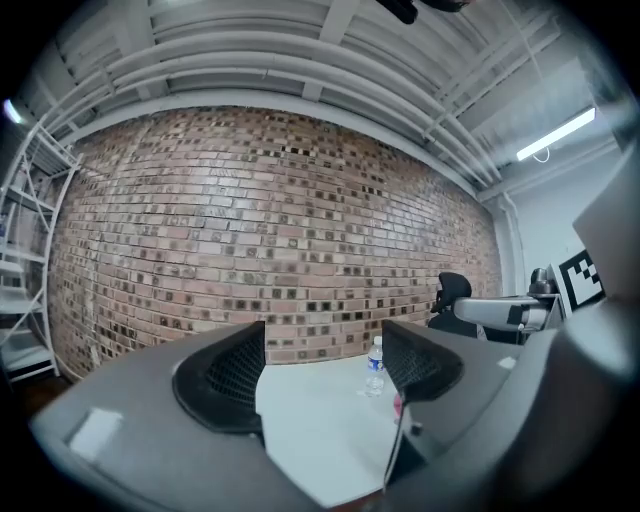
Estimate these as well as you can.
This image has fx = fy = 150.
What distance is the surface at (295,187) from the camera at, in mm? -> Roughly 770 mm
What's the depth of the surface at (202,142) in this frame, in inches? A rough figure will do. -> Roughly 25 in
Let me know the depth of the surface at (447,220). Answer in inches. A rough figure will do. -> Roughly 46 in
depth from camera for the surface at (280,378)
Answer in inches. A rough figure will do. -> Roughly 19 in
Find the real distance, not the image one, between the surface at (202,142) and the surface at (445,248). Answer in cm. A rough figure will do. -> Roughly 195 cm
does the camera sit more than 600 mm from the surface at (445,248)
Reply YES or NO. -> YES
